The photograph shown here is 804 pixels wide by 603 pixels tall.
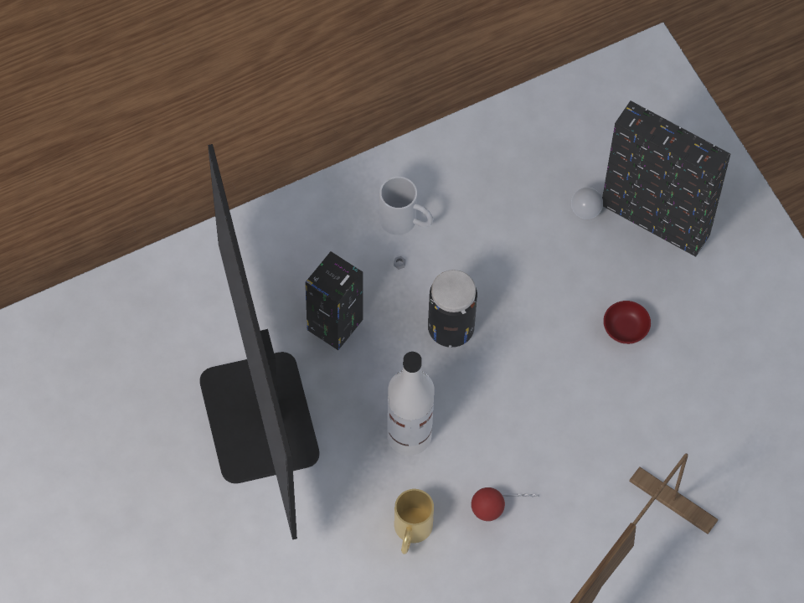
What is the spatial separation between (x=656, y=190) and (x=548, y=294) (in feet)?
0.872

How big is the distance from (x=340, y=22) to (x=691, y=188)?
4.343 ft

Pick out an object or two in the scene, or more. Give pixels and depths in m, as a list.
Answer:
- mug (413, 517): 4.401 m
- bottle (410, 408): 4.285 m

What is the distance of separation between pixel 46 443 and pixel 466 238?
0.822 m

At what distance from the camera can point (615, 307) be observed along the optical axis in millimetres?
4563

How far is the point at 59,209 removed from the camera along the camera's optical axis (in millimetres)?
5338

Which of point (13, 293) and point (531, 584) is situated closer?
point (531, 584)

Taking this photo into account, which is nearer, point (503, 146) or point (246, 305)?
point (246, 305)

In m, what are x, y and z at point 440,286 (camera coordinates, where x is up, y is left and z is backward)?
(0.025, -0.064, -4.431)

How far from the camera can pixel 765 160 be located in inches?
213.06

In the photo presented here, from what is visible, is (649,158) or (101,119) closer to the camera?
(649,158)

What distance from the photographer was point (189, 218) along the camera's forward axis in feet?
17.497

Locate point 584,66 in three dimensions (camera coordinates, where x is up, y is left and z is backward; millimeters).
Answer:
(430, -335, -4804)

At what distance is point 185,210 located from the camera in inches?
210.26

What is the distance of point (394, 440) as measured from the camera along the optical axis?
442.3 cm

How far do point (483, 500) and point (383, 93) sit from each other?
1.359 metres

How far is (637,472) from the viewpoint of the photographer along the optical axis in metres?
4.434

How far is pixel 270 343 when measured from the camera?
166.73 inches
